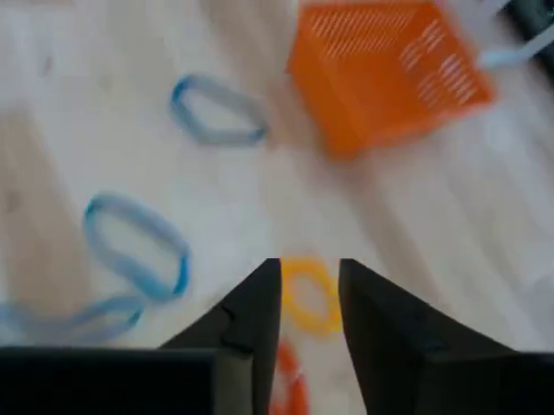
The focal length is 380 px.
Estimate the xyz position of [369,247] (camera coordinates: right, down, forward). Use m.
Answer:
(0.070, 0.030, 0.283)

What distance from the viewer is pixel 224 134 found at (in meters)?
0.271

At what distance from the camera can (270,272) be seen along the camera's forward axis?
0.306 feet

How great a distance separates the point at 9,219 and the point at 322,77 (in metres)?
0.212

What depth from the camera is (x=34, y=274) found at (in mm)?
198

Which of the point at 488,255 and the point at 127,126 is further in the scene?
the point at 488,255

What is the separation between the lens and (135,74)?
26.2cm

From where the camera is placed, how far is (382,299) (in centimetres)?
7.7

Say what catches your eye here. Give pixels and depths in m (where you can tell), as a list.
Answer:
- yellow-orange ring (308, 296)
- orange tray (390, 69): 0.357 m

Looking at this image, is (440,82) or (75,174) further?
(440,82)

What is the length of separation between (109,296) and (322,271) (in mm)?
136

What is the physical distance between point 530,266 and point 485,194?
0.250 ft

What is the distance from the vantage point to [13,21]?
24.3cm

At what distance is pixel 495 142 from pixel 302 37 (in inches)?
9.54

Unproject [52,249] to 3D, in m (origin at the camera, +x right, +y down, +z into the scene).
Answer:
(-0.124, 0.023, 0.205)

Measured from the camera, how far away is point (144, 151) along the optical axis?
0.803 ft

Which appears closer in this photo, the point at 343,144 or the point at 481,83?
the point at 343,144

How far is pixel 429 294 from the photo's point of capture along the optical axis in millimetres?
288
